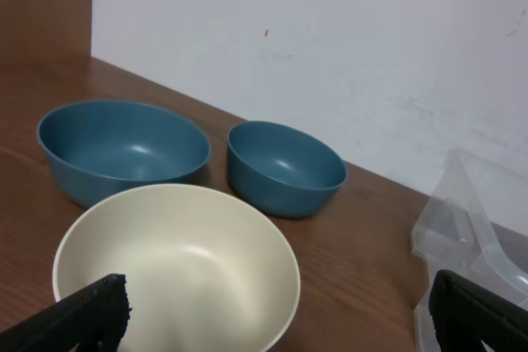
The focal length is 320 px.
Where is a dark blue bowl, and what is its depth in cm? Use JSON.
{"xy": [121, 145], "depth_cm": 41.0}
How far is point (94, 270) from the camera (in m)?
0.241
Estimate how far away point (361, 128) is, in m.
0.593
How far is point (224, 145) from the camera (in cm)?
52.7
